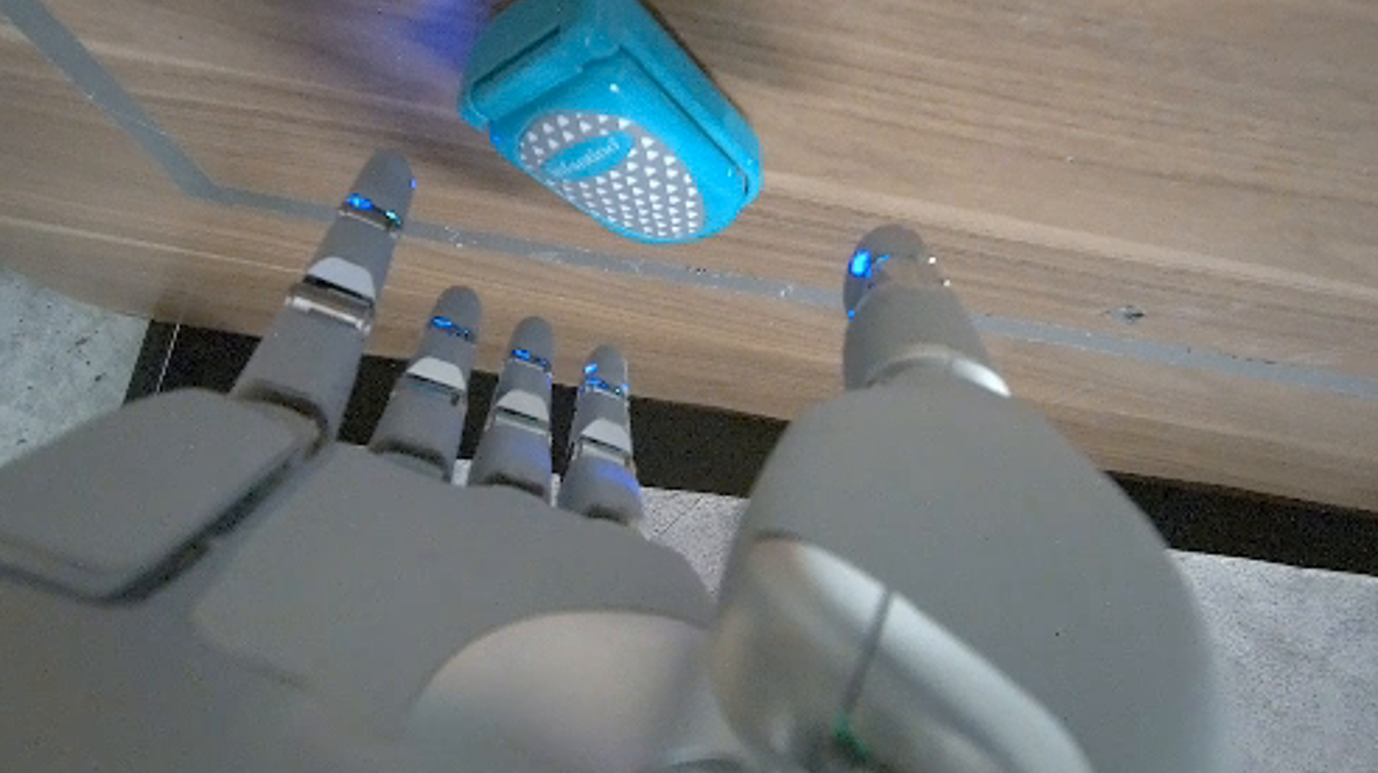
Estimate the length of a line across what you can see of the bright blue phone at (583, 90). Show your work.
True size ≈ 8.0 cm
Edge pixels: (501, 8), (721, 228)
Apparent size = √((721 − 501)² + (228 − 8)²) = 311 px
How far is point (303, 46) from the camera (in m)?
0.188
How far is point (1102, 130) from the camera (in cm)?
17.4
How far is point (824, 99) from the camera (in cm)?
17.8
